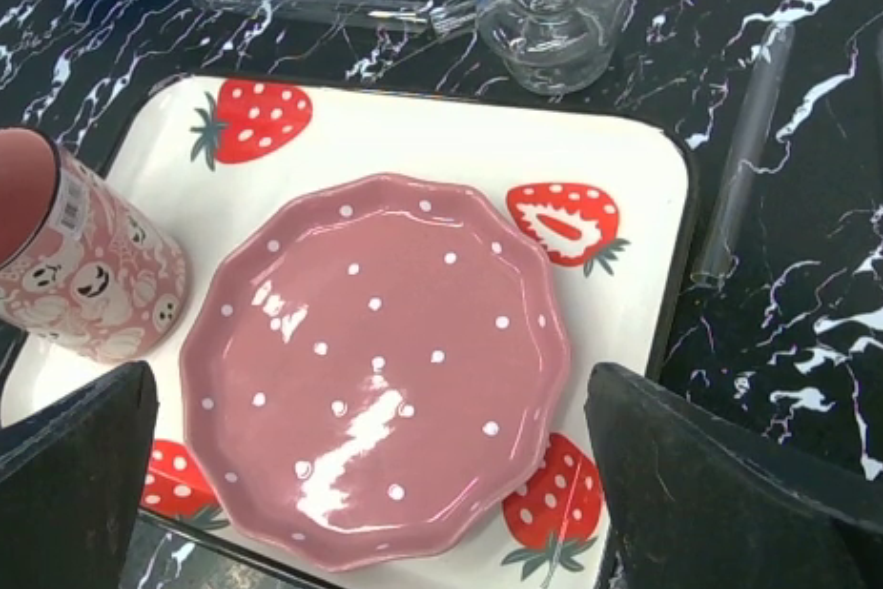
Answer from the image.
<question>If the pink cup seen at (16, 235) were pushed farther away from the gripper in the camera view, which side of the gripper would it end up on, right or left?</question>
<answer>Left</answer>
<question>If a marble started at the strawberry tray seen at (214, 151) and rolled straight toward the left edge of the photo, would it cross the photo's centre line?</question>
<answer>No</answer>
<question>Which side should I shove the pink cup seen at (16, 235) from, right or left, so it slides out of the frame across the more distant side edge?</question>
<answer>Left</answer>
